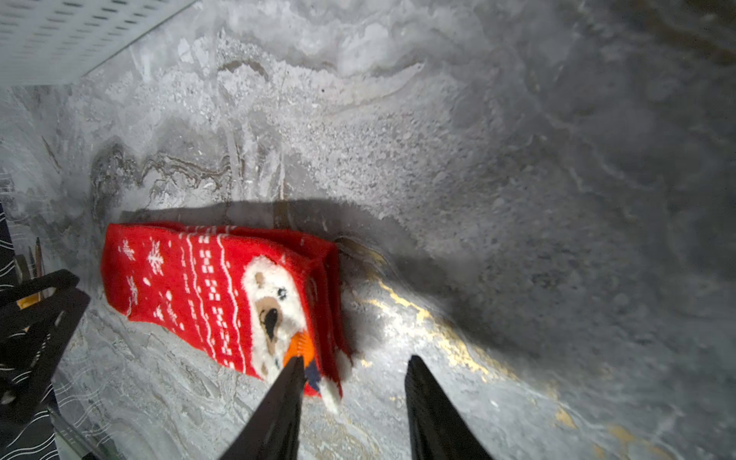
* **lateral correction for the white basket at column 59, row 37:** left
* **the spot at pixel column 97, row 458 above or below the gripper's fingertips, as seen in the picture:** below
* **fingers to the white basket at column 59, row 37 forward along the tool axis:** 12.6 cm
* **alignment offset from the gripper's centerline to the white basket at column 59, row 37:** left: 18.6 cm, then up: 11.5 cm
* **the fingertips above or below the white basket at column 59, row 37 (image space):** below
